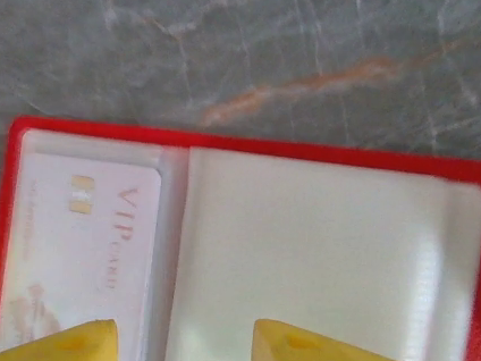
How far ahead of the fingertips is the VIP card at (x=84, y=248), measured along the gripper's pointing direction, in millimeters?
47 millimeters.
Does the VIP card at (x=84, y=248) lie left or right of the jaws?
Left.
